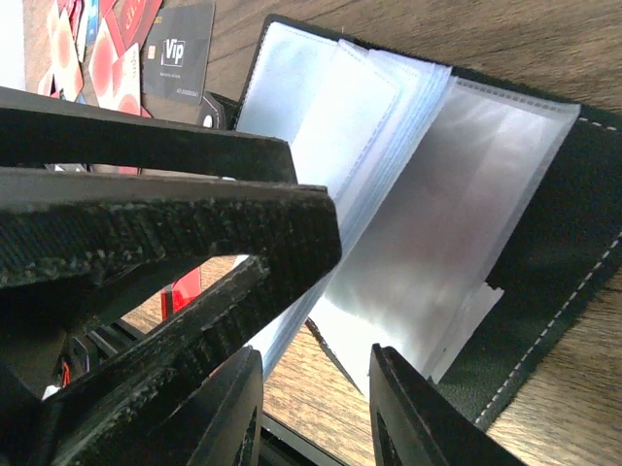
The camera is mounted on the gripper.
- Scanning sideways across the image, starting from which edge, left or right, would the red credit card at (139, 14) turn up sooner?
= left
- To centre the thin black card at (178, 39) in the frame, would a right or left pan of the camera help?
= left
